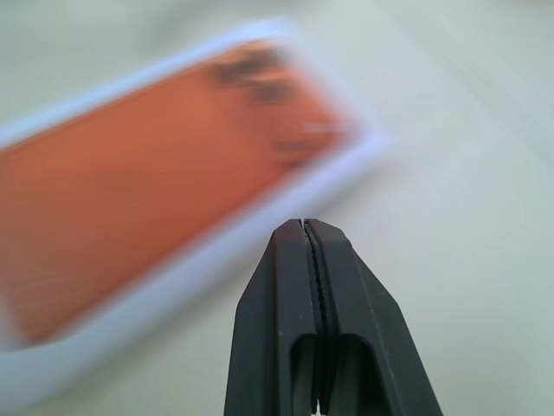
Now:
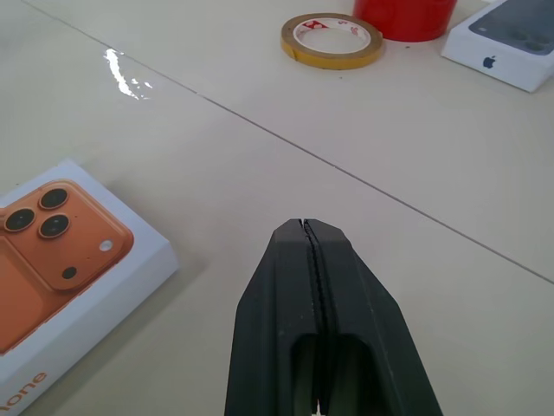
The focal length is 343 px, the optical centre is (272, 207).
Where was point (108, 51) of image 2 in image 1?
out of view
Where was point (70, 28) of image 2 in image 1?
out of view
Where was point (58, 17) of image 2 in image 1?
out of view
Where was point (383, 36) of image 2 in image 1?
out of view
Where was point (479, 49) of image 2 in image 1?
out of view
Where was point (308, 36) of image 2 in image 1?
out of view
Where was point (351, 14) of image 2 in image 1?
out of view
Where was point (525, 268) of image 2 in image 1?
out of view
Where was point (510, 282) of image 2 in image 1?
out of view
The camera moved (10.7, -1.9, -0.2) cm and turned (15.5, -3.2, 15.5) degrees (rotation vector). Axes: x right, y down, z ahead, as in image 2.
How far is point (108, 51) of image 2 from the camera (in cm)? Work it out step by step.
Match in image 1: out of view, so can't triangulate
Estimated depth ≈ 35.9 cm
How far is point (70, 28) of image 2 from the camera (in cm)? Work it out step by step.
Match in image 1: out of view, so can't triangulate
Estimated depth ≈ 39.3 cm
